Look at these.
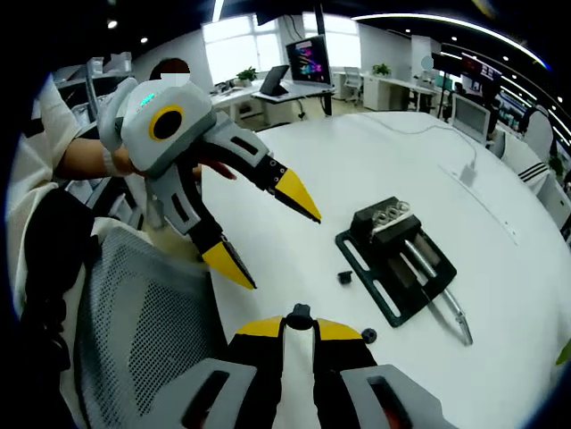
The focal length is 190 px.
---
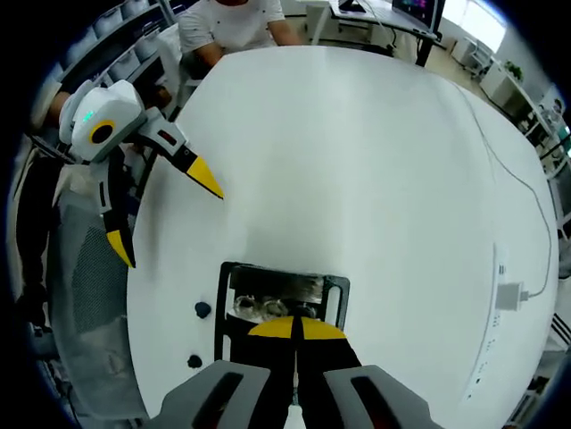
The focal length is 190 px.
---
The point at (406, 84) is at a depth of 24.9 centimeters.
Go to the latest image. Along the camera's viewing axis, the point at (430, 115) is 22.8 centimeters out.
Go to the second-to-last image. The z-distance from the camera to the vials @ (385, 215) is 22.2 centimeters.
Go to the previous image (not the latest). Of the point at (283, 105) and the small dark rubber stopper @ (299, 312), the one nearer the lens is the small dark rubber stopper @ (299, 312).
